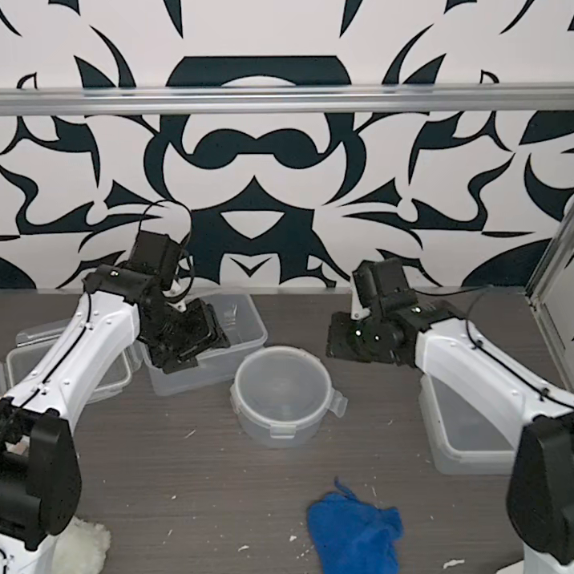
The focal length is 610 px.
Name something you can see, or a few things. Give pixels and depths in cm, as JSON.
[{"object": "blue microfiber cloth", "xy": [357, 539], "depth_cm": 85.9}]
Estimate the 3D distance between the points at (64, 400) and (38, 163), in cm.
63.3
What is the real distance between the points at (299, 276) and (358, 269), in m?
0.476
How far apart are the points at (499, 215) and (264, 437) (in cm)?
62.3
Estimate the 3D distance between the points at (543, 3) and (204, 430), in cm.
80.6
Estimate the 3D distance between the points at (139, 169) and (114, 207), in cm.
9.4
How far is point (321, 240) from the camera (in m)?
1.186
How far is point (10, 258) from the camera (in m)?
1.212
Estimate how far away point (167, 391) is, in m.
1.070
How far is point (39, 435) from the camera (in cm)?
53.1
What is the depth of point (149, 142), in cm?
102.3
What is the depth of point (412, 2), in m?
0.857
